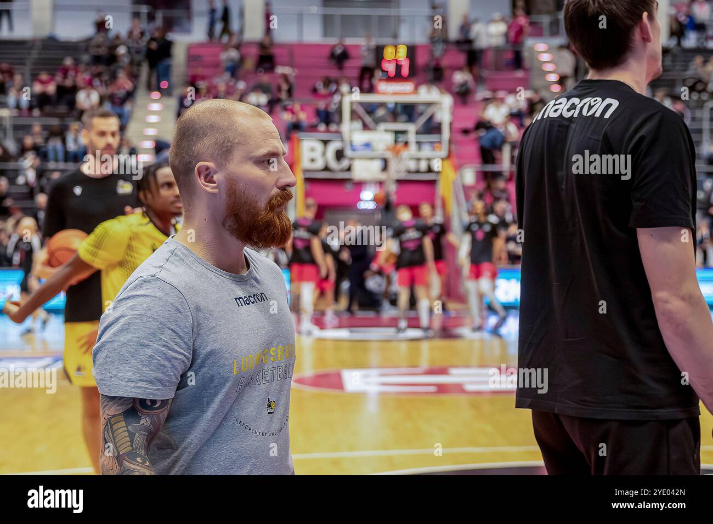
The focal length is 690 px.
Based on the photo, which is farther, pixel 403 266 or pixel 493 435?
pixel 403 266

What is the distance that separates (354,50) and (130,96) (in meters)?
5.82

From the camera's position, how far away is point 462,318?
11445 mm

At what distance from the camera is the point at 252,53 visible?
1717cm

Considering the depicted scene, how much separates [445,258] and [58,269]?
11454 millimetres

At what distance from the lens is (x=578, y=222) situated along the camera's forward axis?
1.66 metres

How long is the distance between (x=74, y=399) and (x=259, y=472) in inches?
203

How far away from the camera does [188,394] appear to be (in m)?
1.40

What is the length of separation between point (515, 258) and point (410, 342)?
10.8 feet

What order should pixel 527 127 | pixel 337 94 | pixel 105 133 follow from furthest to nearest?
pixel 337 94 → pixel 105 133 → pixel 527 127

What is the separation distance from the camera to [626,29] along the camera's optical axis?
169 centimetres

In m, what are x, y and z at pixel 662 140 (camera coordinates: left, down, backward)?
(-0.67, -0.27, -1.51)

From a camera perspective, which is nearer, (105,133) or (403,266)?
(105,133)

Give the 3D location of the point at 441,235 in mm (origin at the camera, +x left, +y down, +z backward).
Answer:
(-1246, -389, -10039)

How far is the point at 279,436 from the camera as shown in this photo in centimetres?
154

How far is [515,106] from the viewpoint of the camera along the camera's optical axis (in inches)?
604

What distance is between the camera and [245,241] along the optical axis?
1.49 metres

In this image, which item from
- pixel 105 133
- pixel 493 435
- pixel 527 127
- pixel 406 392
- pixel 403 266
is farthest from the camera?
pixel 403 266

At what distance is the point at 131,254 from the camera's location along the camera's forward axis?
2973 mm

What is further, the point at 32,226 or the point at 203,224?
the point at 32,226

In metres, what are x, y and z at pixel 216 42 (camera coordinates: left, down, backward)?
(3.59, -5.65, -17.69)
